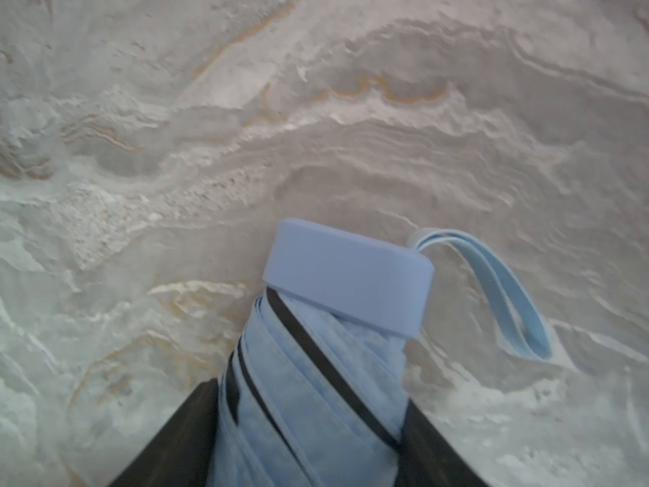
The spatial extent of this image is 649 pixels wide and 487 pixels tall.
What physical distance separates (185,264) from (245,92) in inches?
2.98

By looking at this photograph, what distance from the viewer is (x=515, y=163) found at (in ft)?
0.405

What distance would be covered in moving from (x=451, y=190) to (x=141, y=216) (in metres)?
0.134

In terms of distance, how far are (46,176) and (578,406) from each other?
0.792 feet

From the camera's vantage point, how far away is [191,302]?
11.1cm

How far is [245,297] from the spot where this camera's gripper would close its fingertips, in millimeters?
42

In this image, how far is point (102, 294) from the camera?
10.9 cm

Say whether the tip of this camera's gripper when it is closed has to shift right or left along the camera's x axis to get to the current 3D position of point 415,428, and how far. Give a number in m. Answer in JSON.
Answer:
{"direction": "right", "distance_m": 0.032}

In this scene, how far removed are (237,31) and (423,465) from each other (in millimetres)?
160

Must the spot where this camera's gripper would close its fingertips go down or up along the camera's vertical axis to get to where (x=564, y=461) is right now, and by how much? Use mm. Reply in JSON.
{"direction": "down", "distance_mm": 30}

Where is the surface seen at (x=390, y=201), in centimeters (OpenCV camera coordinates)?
(2.7, -1.7, 11.9)

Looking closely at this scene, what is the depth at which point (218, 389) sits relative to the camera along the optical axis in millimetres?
91

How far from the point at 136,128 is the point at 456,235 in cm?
14.5

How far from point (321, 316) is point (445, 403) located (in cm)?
7.5

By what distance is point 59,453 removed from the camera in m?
0.104

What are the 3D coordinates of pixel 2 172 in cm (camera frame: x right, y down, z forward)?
(-14.5, -3.0, 10.8)

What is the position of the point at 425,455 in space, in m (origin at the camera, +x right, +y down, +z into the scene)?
(0.023, 0.045, 0.065)

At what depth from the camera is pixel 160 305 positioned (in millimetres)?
110

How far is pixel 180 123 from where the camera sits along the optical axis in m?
0.115

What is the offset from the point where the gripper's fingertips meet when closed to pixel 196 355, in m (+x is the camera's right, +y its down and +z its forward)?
(-0.045, -0.006, 0.015)

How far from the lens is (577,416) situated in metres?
0.119

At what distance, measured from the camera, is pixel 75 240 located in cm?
10.9
